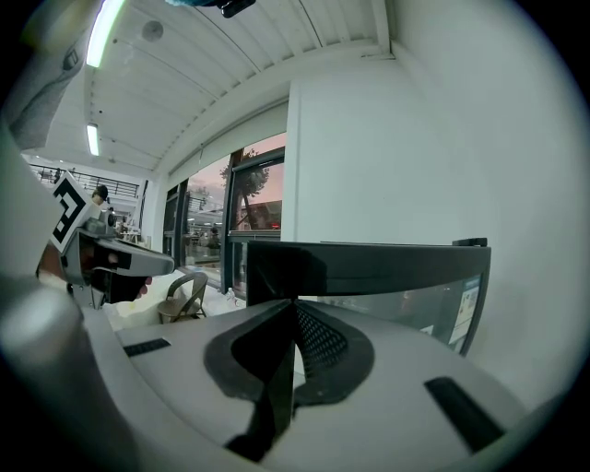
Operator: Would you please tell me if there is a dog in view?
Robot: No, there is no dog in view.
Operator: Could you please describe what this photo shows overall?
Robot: This is a fisheye view of a bright indoor space with pale walls, a ribbed ceiling and strip lights. A gripper with dark, textured fingers is in the foreground, with a dark flat panel just beyond it. To the left there are a device with a black-and-white marker, a chair, and large windows showing a pinkish sky.
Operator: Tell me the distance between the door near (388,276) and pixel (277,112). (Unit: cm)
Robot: 170.6 cm.
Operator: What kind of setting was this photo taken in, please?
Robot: It was taken indoors, in a white-walled room with large windows.
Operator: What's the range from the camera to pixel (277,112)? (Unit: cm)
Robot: 117.7 cm.
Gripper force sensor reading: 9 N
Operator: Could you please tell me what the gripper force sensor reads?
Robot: The gripper force sensor reads 9 N.
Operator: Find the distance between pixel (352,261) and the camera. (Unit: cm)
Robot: 11.8 cm.
